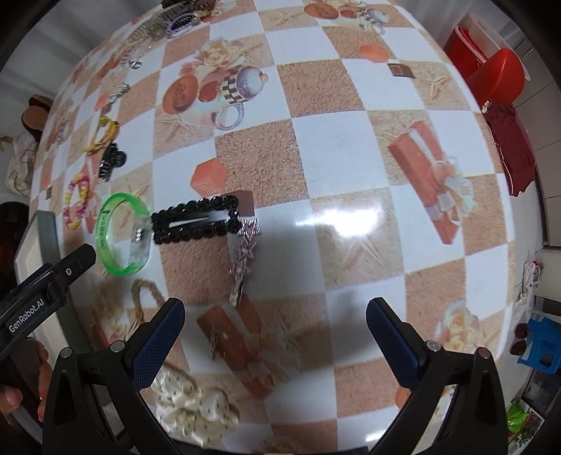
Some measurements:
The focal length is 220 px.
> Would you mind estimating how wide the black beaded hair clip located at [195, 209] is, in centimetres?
~3.0 cm
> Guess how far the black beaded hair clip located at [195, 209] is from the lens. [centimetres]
~15.6 cm
